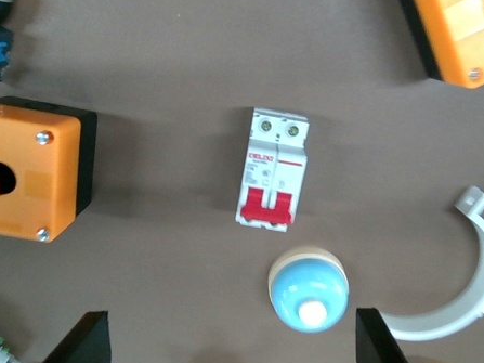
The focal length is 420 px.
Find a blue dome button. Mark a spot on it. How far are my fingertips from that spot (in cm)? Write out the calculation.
Where the fingertips would meet: pixel (232, 316), depth ~ 16.4 cm
Blue dome button: pixel (309, 289), depth ~ 31.0 cm
Ahead = object depth - fingertip depth = 31.0 - 16.4 = 14.6 cm
Right of the fingertips ~ 4.7 cm
Down from the fingertips ~ 3.3 cm
Distance = sqrt(ahead**2 + right**2 + down**2) = sqrt(14.6**2 + 4.7**2 + 3.3**2) = 15.7 cm
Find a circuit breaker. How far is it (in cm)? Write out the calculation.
Position in the image: (272, 168)
Edges: (243, 165), (304, 175)
Span in pixels = sqrt((304 - 243)**2 + (175 - 165)**2) = 62 px
Actual span ~ 3.7 cm
Depth = focal length * actual span / span in pixels = 420 * 3.7 / 62 = 25.1 cm
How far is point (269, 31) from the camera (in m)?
0.293
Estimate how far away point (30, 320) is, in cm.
36.4
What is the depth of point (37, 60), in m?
0.301
